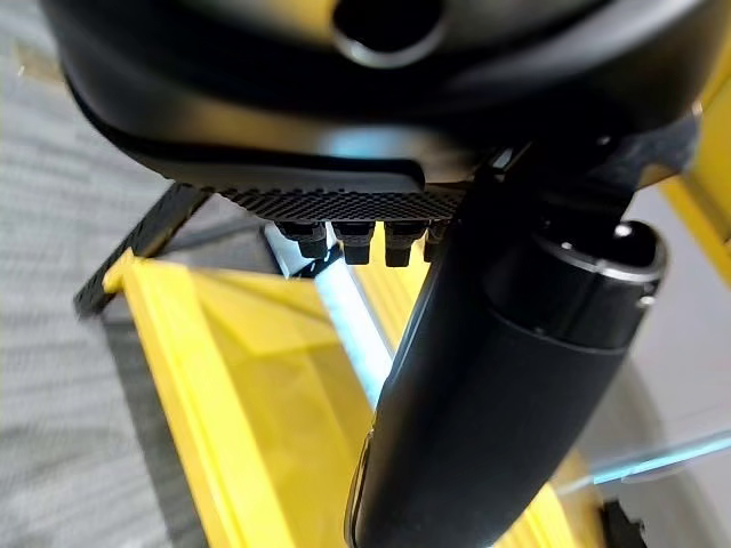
Q1. What's the distance from my viewpoint to the spot at (601, 190)?
A1. 6.5 cm.

Q2. Give me the depth of the spot at (530, 80).
A2. 4.7 cm.

Q3. Find the distance between the spot at (201, 379) and the camera.
A3. 53.7 cm.

Q4. Depth-wise, which is further back, the spot at (264, 32) or the spot at (618, 352)?
A4. The spot at (618, 352).

Q5. Give an estimate of the distance between the spot at (530, 80) and the spot at (264, 32).
A5. 3.6 cm.

Q6. What is the Euclidean distance between the spot at (201, 379) and the spot at (438, 180)?
A6. 57.0 cm.

Q7. distance the spot at (444, 177) and the spot at (618, 352)
A7. 5.7 cm.

Q8. What depth does the camera see the spot at (438, 180) at?
A8. 7.3 cm.

